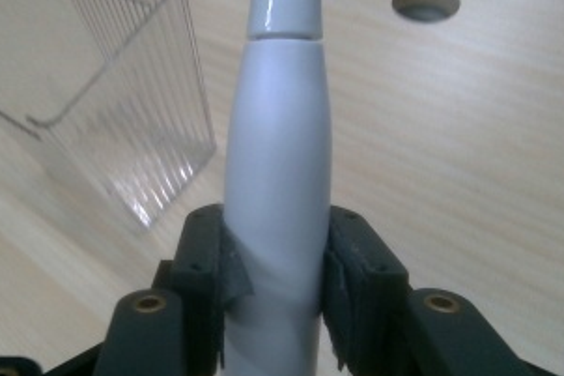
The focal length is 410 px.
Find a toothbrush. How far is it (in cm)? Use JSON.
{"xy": [275, 214], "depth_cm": 8.3}
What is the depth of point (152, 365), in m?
0.055
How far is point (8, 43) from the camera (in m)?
0.227
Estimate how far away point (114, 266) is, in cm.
24.6
